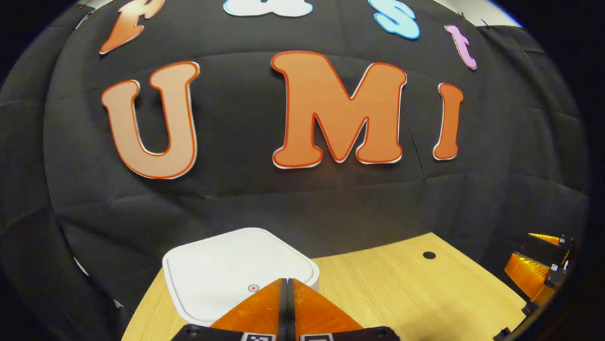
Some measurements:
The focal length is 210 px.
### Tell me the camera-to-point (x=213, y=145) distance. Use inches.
15.0 inches

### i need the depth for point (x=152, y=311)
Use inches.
11.8 inches

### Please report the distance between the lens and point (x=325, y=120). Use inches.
16.0 inches

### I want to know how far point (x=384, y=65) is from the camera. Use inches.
15.2 inches

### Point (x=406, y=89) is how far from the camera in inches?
16.6 inches

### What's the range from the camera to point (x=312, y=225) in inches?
20.1 inches

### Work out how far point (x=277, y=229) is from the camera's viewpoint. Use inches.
19.4 inches

